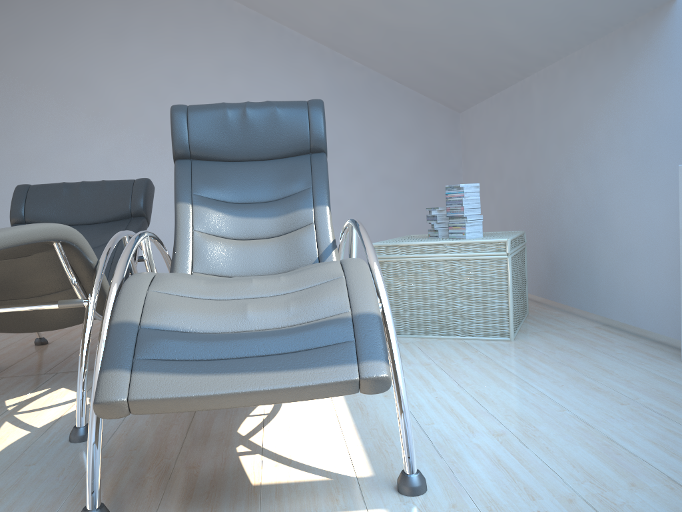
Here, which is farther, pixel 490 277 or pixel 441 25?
pixel 441 25

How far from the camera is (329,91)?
17.0 feet

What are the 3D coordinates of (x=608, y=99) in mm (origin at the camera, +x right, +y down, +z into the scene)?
(1366, -801, 3018)

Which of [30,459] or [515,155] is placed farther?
[515,155]

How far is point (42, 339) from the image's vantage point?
354cm

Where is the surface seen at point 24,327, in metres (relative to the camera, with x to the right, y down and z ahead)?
(-1.34, 0.30, 2.51)

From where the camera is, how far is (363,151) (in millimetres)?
5259

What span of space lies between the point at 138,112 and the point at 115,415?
14.1 ft

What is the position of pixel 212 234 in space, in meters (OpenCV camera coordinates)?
(-0.55, -0.09, 2.52)

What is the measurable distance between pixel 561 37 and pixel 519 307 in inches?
58.6

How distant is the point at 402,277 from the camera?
10.4ft

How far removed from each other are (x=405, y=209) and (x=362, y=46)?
4.76 feet

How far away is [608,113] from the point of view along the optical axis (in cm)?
303

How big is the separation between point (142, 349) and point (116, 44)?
4361mm

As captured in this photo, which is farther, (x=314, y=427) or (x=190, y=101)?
(x=190, y=101)

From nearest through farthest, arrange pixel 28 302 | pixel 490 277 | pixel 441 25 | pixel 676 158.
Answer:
pixel 28 302
pixel 676 158
pixel 490 277
pixel 441 25

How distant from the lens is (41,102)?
492cm

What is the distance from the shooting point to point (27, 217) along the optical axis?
126 inches

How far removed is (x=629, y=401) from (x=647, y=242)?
42.0 inches

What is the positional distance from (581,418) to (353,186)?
3642 millimetres

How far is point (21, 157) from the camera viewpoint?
4.93m

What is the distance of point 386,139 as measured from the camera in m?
5.27

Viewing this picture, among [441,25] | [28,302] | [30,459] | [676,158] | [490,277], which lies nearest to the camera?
[30,459]
